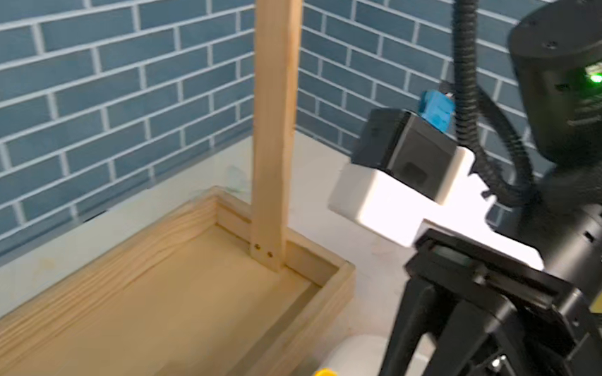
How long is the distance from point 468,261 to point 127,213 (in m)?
0.61

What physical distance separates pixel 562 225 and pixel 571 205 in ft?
0.03

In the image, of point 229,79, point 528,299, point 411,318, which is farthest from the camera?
point 229,79

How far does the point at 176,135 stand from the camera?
81.5 centimetres

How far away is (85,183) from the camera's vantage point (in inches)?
28.59

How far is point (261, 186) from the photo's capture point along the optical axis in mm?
576

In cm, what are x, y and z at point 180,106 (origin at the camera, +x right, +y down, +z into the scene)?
(-18.6, -12.5, 79.3)

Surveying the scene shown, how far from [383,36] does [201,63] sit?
30.8 centimetres

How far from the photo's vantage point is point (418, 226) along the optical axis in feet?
0.58

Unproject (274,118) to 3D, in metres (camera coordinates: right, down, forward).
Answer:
(-0.025, -0.072, 0.527)

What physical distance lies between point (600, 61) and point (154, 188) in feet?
2.24

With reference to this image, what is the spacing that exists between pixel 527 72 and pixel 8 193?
637 millimetres

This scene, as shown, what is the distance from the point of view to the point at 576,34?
186 millimetres

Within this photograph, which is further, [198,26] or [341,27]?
[341,27]

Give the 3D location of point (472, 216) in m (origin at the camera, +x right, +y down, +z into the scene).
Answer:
(0.067, 0.011, 0.178)

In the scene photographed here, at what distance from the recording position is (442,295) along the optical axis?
22.3cm

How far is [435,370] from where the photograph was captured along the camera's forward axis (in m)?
0.20

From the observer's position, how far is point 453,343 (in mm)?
198

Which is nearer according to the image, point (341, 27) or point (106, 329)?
point (106, 329)

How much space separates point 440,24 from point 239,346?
1.720ft

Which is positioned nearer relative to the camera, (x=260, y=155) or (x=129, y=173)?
(x=260, y=155)

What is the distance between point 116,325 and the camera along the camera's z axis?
0.57m

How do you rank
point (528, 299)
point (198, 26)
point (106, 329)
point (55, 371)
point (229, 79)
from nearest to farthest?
point (528, 299) < point (55, 371) < point (106, 329) < point (198, 26) < point (229, 79)
